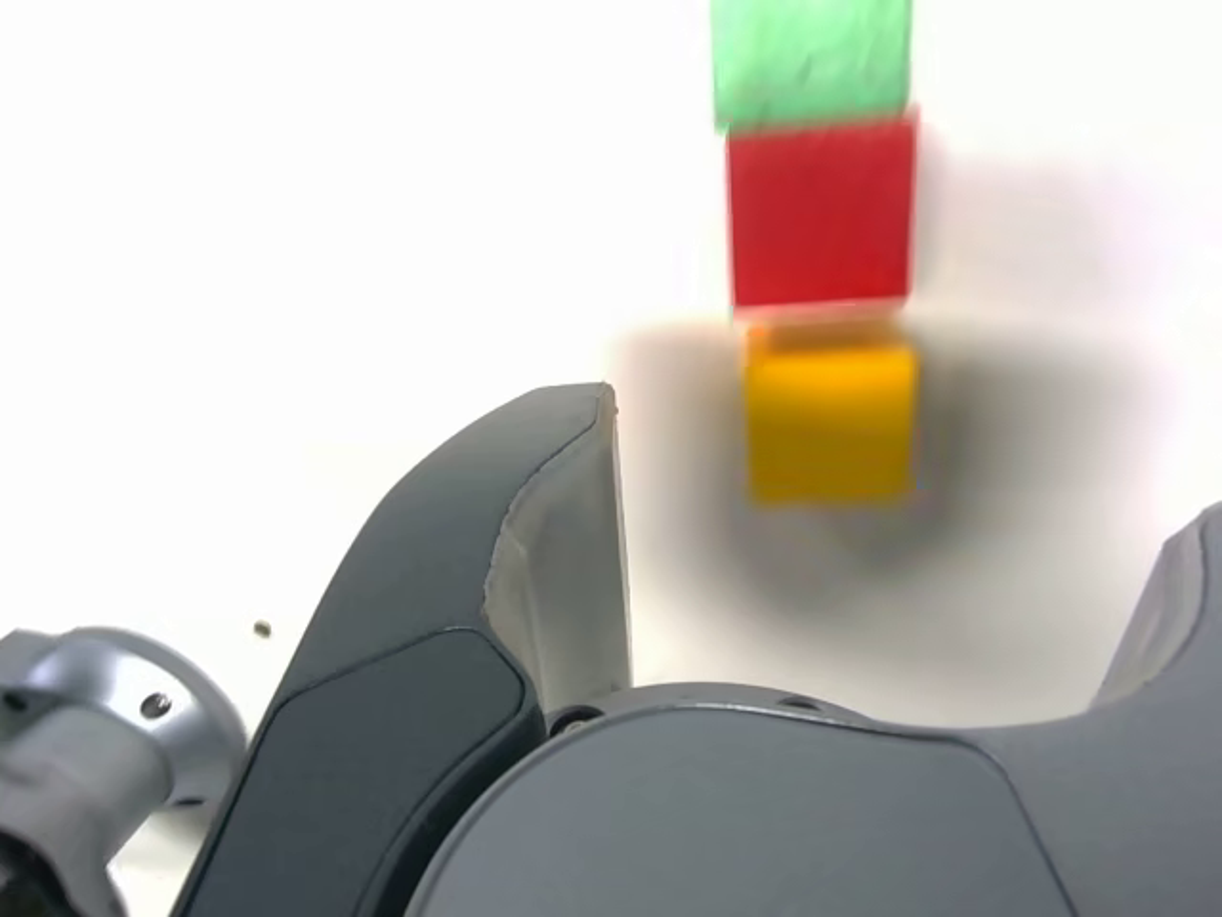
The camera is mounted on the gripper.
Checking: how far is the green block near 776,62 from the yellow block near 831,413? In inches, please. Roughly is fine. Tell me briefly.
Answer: I get 3 inches.
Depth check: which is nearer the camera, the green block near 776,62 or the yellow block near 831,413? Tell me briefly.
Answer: That would be the green block.
